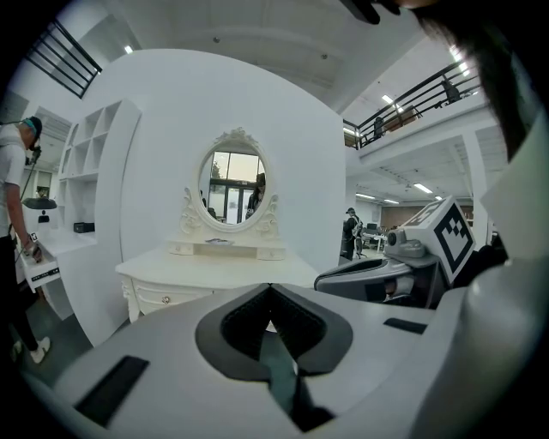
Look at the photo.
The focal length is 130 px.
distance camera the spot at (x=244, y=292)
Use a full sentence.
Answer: Looking through the camera, the spot at (x=244, y=292) is about 8.7 centimetres away.
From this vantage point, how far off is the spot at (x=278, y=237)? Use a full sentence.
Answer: The spot at (x=278, y=237) lies at roughly 88.3 centimetres from the camera.
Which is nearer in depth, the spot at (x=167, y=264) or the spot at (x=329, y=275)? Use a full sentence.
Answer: Of the spot at (x=167, y=264) and the spot at (x=329, y=275), nearest the camera position is the spot at (x=329, y=275).
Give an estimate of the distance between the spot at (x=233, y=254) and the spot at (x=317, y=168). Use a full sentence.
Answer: The direct distance between the spot at (x=233, y=254) and the spot at (x=317, y=168) works out to 87.3 centimetres.
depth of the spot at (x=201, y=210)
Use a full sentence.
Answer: The range from the camera to the spot at (x=201, y=210) is 77.4 centimetres.
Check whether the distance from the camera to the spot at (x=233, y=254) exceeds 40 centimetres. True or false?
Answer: True
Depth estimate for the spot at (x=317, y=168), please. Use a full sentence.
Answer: Seen from the camera, the spot at (x=317, y=168) lies at a depth of 94.8 centimetres.
